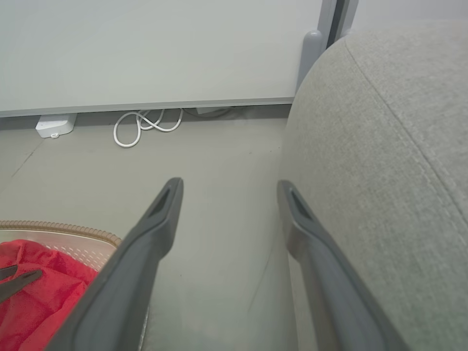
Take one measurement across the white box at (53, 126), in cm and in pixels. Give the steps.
Physical size ≈ 10.3 cm
Endpoints: (35, 127), (73, 125)
Apparent size = sqrt((73 - 35)^2 + (127 - 125)^2) = 38 px
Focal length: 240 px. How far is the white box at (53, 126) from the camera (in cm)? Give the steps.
Distance = focal length * physical size / apparent size = 240 * 10.3 / 38 = 65.1 cm
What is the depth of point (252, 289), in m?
0.40
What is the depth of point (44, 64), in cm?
55.6
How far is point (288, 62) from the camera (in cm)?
56.3
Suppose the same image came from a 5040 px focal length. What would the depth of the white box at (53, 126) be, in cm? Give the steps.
Distance = focal length * physical size / apparent size = 5040 * 10.3 / 38 = 1366.1 cm
